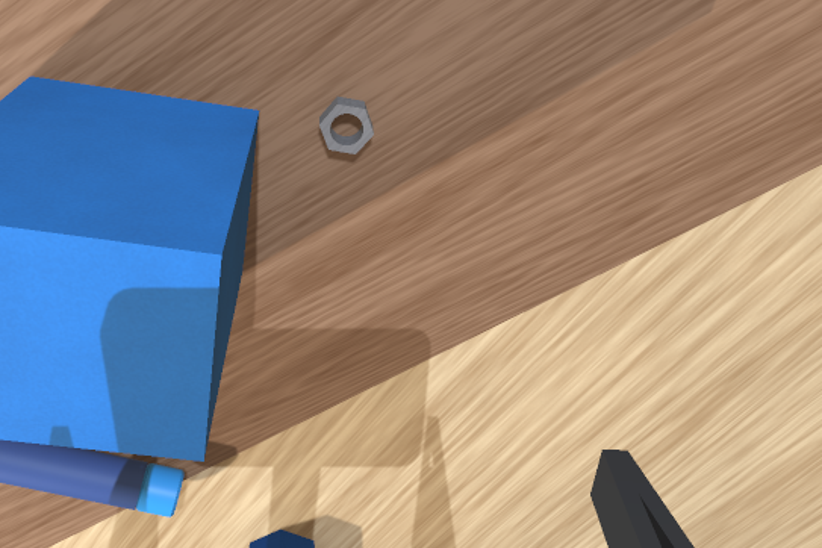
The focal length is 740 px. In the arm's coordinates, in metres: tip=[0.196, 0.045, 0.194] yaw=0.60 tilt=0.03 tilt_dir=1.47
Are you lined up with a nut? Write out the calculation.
Nut: pixel (345, 141)
Where the gripper would land: (303, 133)
Offset right in the picture ≈ 0.012 m
Offset up in the picture ≈ -0.001 m
Picture right, in the arm's axes = (cos(yaw), sin(yaw)) = (cos(0.60), sin(0.60)) = (0.825, 0.565)
Picture up, in the arm's axes = (-sin(yaw), cos(yaw)) = (-0.565, 0.825)
Move = offset right · picture right + offset up · picture up = 0.012 · (0.825, 0.565) + (-0.001) · (-0.565, 0.825) = (0.010, 0.006) m
New position = tip + move = (0.196, 0.045) + (0.010, 0.006) = (0.206, 0.051) m
Distance to move = √(0.010² + 0.006²) = 0.012 m
Lined up (within 0.02 m)? 0.012 < 0.02, so yes
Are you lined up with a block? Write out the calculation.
Block: pixel (71, 270)
Where the gripper would land: (303, 133)
Offset right in the picture ≈ -0.039 m
Offset up in the picture ≈ 0.004 m
Picture right, in the arm's axes = (cos(yaw), sin(yaw)) = (cos(0.60), sin(0.60)) = (0.825, 0.565)
Picture up, in the arm's axes = (-sin(yaw), cos(yaw)) = (-0.565, 0.825)
Move = offset right · picture right + offset up · picture up = -0.039 · (0.825, 0.565) + 0.004 · (-0.565, 0.825) = (-0.034, -0.019) m
New position = tip + move = (0.196, 0.045) + (-0.034, -0.019) = (0.162, 0.026) m
Distance to move = √((-0.034)² + (-0.019)²) = 0.039 m
Lined up (within 0.02 m)? 0.039 ≥ 0.02, so no
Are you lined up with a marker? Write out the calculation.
Marker: pixel (28, 463)
Where the gripper would land: (303, 133)
Offset right in the picture ≈ -0.096 m
Offset up in the picture ≈ -0.111 m
Picture right, in the arm's axes = (cos(yaw), sin(yaw)) = (cos(0.60), sin(0.60)) = (0.825, 0.565)
Picture up, in the arm's axes = (-sin(yaw), cos(yaw)) = (-0.565, 0.825)
Move = offset right · picture right + offset up · picture up = -0.096 · (0.825, 0.565) + (-0.111) · (-0.565, 0.825) = (-0.016, -0.146) m
New position = tip + move = (0.196, 0.045) + (-0.016, -0.146) = (0.180, -0.101) m
Distance to move = √((-0.016)² + (-0.146)²) = 0.147 m
Lined up (within 0.02 m)? 0.147 ≥ 0.02, so no
